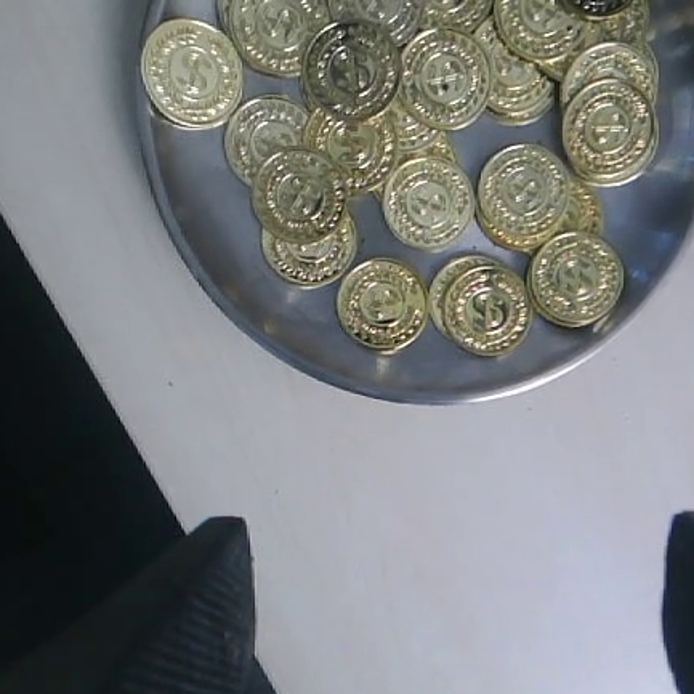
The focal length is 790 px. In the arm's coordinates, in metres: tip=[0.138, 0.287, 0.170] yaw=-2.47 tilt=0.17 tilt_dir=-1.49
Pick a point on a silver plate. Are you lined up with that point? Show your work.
Silver plate: at (425, 383)
Where the gripper would land: (405, 339)
Error right in the picture ≈ 0.008 m
Error up in the picture ≈ -0.016 m
Picture right, in the arm's axes = (cos(yaw), sin(yaw)) = (cos(-2.47), sin(-2.47)) = (-0.783, -0.622)
Picture up, in the arm's axes = (-sin(yaw), cos(yaw)) = (0.622, -0.783)
Move = error right × picture right + error up × picture up = 0.008 × (-0.783, -0.622) + (-0.016) × (0.622, -0.783) = (-0.016, 0.008) m
Target = tip + move = (0.138, 0.287) + (-0.016, 0.008) = (0.122, 0.295) m
Length of the move = √((-0.016)² + 0.008²) = 0.018 m
Lined up (within 0.02 m)? 0.018 < 0.02, so yes
